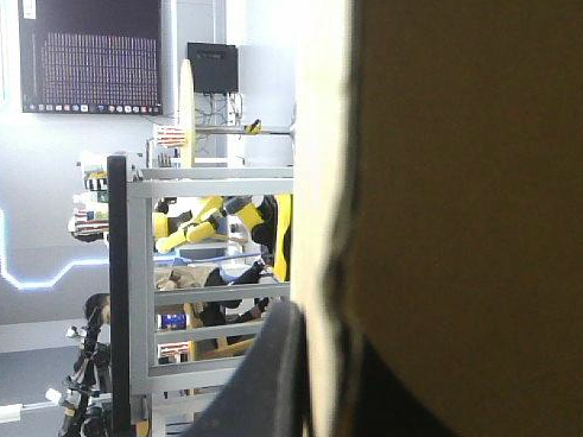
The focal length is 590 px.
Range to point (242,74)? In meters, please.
About 5.03 m

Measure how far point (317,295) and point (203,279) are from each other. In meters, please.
About 3.49 m

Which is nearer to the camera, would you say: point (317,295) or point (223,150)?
Point (317,295)

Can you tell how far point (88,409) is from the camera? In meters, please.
About 1.74 m

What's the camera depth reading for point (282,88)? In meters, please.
About 4.20 m

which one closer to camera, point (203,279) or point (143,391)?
Point (143,391)

